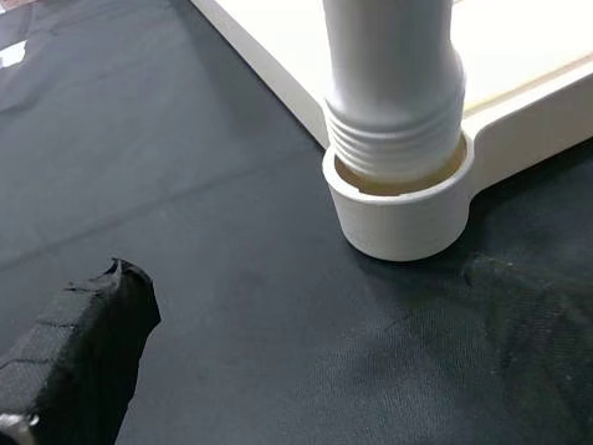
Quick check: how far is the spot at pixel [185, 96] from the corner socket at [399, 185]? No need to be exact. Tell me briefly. Somewhere around 0.23 m.
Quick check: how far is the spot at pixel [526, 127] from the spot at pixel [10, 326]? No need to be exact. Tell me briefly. Somewhere around 0.24 m.
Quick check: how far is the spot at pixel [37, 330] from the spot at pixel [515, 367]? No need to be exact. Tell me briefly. Somewhere around 0.08 m.
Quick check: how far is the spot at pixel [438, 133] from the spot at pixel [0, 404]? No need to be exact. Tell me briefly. Somewhere around 0.13 m.
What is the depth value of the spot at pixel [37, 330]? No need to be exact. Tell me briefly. Roughly 0.07 m from the viewpoint.
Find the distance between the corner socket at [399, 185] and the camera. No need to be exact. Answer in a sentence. It's roughly 0.17 m from the lens.
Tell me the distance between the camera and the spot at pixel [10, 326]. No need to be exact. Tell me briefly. Roughly 0.23 m.
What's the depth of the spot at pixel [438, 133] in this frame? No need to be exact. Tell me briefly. Somewhere near 0.15 m.
